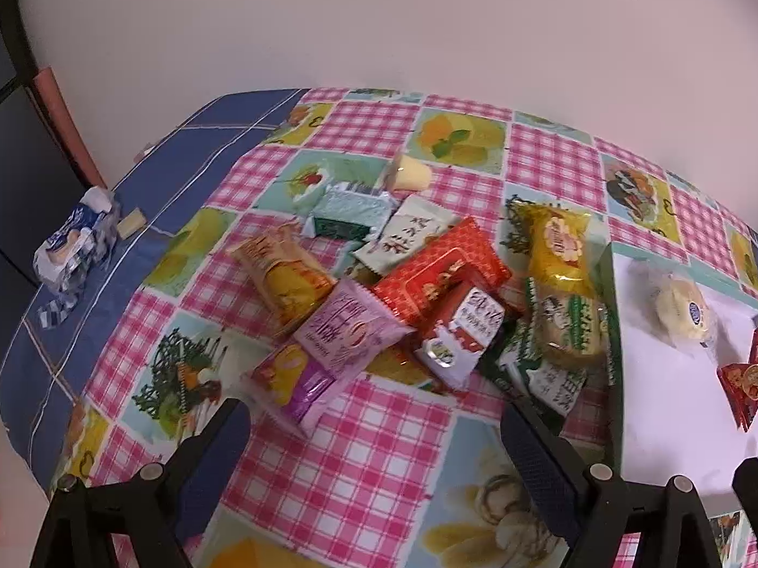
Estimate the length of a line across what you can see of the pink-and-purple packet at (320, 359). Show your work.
Real size: about 10.2 cm
Opposite edges: (270, 412), (379, 299)
Apparent size = sqrt((379 - 270)^2 + (412 - 299)^2) = 157 px
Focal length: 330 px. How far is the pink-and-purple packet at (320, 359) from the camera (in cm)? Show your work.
Depth = focal length * real size / apparent size = 330 * 10.2 / 157 = 21.4 cm
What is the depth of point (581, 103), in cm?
32.7
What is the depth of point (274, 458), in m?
0.202
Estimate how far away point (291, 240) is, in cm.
25.7
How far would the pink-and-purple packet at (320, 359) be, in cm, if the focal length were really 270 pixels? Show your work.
Depth = focal length * real size / apparent size = 270 * 10.2 / 157 = 17.5 cm
